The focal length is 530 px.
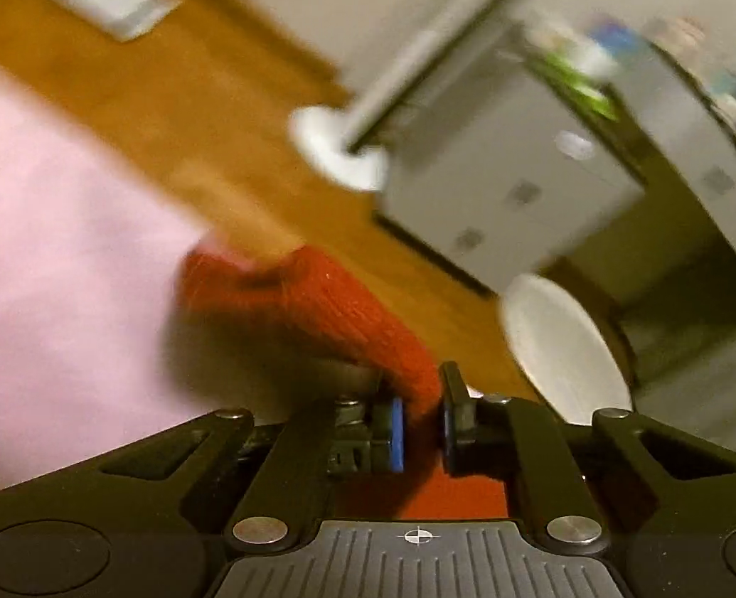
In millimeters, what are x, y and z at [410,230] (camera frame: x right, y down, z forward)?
(101, -162, 1264)

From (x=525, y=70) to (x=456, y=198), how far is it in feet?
1.095

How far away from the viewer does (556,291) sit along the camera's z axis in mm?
1665

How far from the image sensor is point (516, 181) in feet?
3.681

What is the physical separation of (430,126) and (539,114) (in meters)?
0.322

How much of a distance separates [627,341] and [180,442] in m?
2.053

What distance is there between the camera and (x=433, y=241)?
1.270 metres

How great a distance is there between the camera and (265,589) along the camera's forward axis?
54mm

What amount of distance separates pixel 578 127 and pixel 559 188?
5.92 inches

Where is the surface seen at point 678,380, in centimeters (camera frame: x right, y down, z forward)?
(101.4, 29.2, 154.2)

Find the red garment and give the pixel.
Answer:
(337, 303)

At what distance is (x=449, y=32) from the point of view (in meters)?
1.067

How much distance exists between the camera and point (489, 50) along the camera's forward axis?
3.688ft

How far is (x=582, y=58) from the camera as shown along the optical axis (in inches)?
46.43

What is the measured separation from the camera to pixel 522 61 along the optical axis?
1000 mm

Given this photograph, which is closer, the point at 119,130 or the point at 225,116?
the point at 119,130

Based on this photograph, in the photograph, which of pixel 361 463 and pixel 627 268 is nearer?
pixel 361 463

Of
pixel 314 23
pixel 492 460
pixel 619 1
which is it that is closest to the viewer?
pixel 492 460
